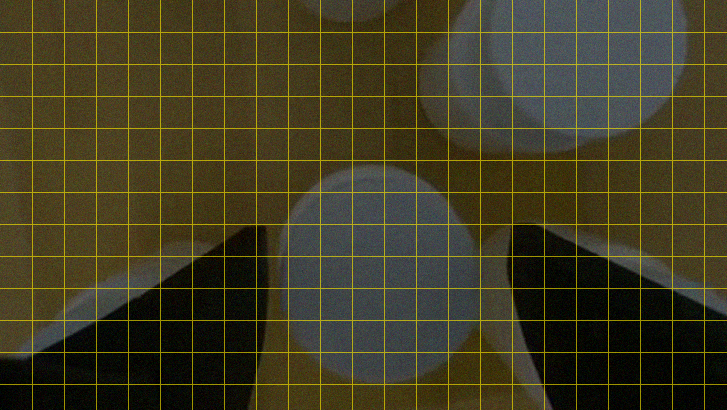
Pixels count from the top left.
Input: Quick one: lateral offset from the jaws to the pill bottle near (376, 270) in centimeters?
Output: 0.4 centimeters left
